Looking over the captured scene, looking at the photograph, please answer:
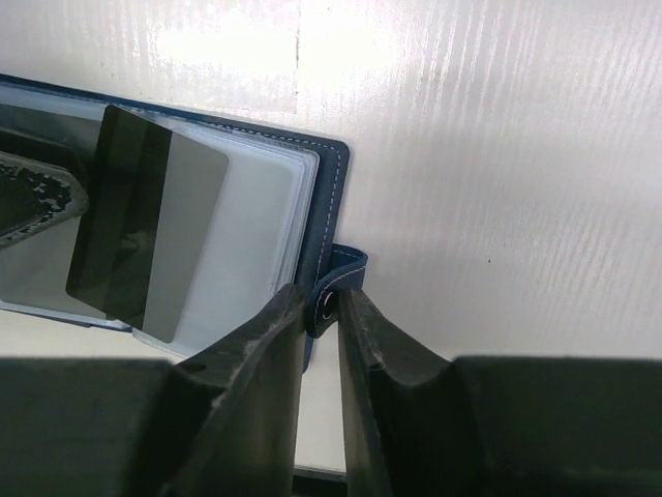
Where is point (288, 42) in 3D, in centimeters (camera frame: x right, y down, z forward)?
(-1.5, -7.5, 15.0)

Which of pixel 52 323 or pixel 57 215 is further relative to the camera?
pixel 52 323

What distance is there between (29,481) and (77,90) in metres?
0.175

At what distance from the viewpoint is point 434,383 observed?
0.132 feet

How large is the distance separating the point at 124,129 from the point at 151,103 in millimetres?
16

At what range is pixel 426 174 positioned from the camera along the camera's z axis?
15.9 centimetres

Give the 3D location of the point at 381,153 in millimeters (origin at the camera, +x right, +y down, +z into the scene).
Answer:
(21, -36, 159)

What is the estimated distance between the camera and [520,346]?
0.177 m

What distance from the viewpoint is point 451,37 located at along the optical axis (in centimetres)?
14.5

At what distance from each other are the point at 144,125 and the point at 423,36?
0.359ft

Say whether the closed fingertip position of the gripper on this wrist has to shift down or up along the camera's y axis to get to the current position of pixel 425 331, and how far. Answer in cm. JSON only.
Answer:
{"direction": "down", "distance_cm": 1.9}

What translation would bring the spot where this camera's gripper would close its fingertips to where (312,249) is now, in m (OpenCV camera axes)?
(-0.004, -0.017, 0.018)

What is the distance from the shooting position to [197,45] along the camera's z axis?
154 millimetres

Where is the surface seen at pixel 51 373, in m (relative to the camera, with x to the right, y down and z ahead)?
(-0.023, 0.010, 0.033)

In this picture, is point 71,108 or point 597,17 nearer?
point 597,17

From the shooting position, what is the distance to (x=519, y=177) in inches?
6.16

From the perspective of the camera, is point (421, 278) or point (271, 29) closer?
point (271, 29)

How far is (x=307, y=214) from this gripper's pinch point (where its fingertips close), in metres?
0.034

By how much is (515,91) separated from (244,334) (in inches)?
5.08

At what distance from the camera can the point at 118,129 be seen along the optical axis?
0.514 feet

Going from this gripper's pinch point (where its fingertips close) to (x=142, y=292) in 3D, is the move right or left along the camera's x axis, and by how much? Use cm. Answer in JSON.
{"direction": "left", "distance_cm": 7.7}

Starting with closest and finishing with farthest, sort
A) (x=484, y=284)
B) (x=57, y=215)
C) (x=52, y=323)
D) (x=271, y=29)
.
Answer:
(x=57, y=215)
(x=271, y=29)
(x=484, y=284)
(x=52, y=323)

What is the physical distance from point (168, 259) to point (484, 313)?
0.135 meters

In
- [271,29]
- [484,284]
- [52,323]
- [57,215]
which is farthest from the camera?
[52,323]

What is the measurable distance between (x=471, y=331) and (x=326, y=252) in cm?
7.3

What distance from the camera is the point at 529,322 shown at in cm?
17.3

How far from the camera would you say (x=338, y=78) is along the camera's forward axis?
0.152 metres
